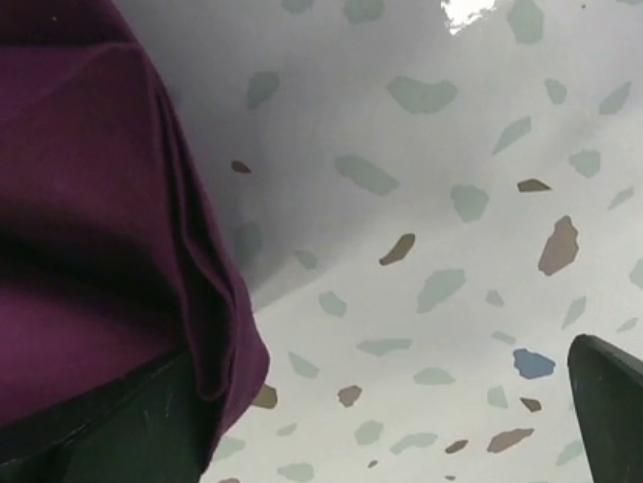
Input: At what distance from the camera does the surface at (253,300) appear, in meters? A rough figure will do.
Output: About 0.19 meters.
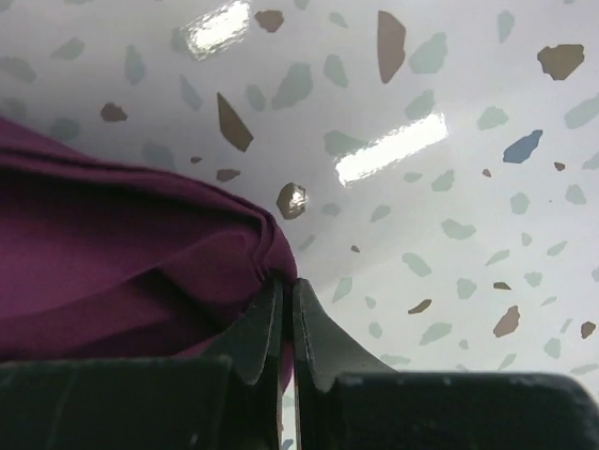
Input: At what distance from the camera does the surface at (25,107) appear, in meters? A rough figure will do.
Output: About 0.18 meters.
